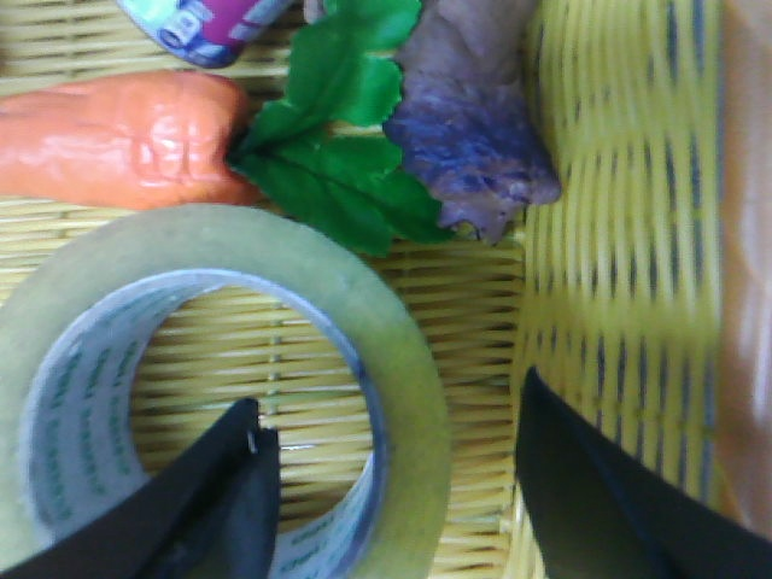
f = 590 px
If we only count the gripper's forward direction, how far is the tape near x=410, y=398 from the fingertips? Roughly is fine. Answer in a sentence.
The axial distance from the jaws to the tape near x=410, y=398 is 15 millimeters.
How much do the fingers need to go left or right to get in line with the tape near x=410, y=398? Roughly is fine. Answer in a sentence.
Measured sideways from the fingers, the position of the tape near x=410, y=398 is 3 millimeters to the right.
